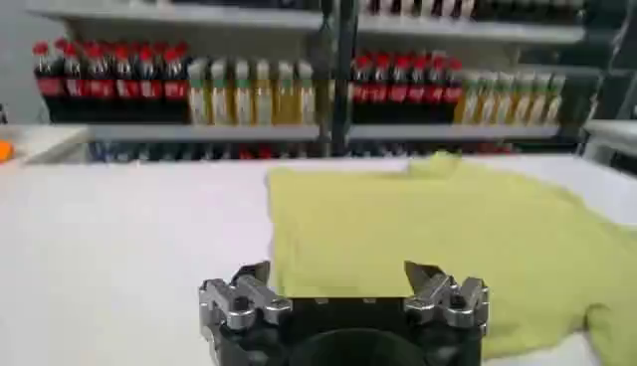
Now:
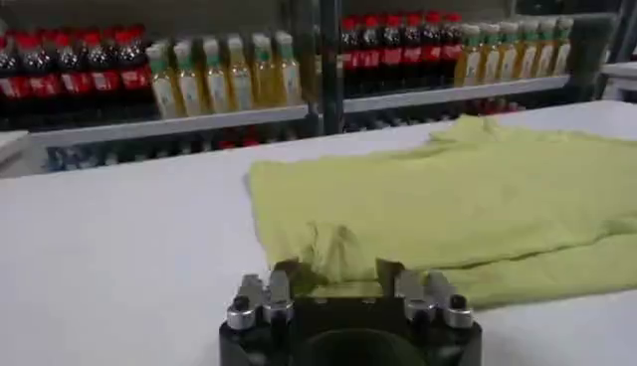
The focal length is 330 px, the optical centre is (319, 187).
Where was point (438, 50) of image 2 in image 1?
[440, 91]
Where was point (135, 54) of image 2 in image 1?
[178, 69]
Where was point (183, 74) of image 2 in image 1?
[215, 90]
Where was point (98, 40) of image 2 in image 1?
[148, 54]
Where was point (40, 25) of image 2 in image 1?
[102, 36]
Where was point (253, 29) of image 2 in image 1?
[279, 58]
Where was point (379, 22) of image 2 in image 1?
[390, 62]
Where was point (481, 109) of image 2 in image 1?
[477, 148]
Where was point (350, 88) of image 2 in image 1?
[358, 116]
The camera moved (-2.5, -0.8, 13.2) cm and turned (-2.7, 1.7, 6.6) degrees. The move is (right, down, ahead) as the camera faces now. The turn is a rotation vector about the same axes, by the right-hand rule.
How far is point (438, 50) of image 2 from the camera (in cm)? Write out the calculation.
Same point in image 1: (440, 91)
Lens distortion: small
Corrected for the turn = (440, 91) rotated by (2.7, -1.7, -6.6) degrees = (418, 62)
Disparity in x = 418 - 438 = -20 px
Pixels from centre = 418 - 319 = 99 px
Depth = (focal length · move right - pixels from centre · move ahead) / disparity = (330 · (-2.5) - 99 · 13.2) / (-20) = (-825 - 1306.8) / (-20) = -2131.8 / (-20) = 106.6 cm
